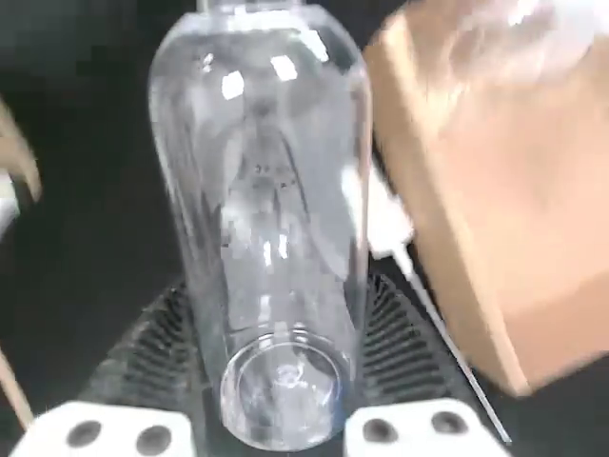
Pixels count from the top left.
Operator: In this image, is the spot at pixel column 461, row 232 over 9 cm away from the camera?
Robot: yes
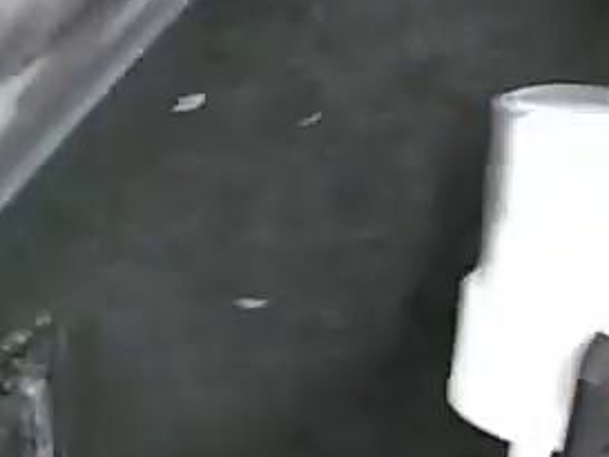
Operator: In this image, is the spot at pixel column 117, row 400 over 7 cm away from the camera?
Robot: yes
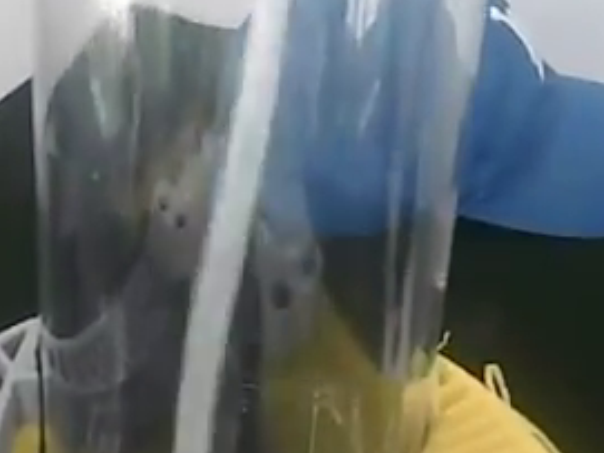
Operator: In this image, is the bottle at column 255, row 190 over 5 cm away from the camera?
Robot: yes
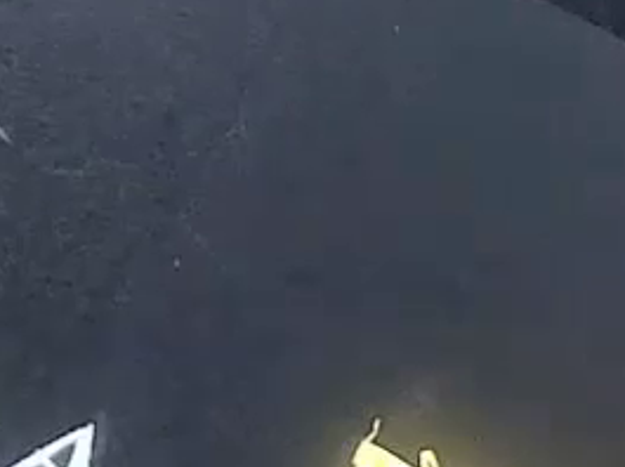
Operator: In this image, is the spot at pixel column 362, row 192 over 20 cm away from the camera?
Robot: yes
